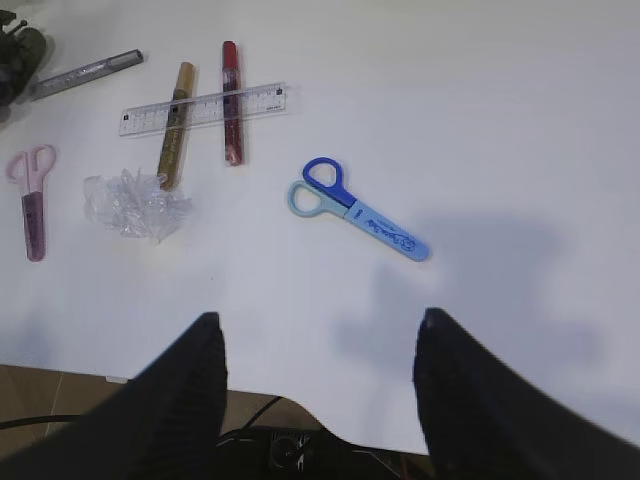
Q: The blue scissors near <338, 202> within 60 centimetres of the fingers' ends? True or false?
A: True
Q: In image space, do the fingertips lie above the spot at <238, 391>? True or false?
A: True
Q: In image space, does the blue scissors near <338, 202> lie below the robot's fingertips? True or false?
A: False
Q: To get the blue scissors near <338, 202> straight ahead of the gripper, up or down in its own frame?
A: Down
